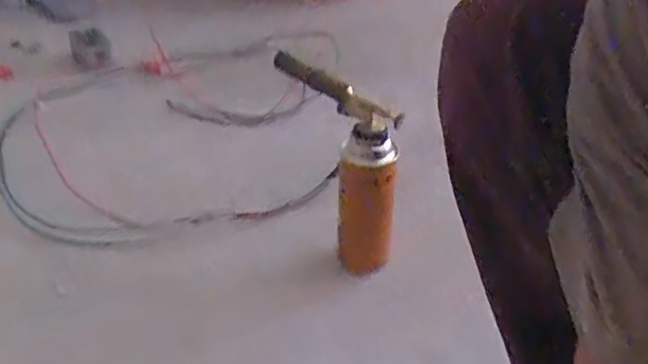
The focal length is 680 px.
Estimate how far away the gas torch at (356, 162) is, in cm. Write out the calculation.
Opposite edges: (285, 51), (362, 275)
Actual size ≈ 26.4 cm
Apparent size = √((362 − 285)² + (275 − 51)²) = 237 px
Distance = focal length × actual size / apparent size = 680 × 26.4 / 237 = 75.7 cm
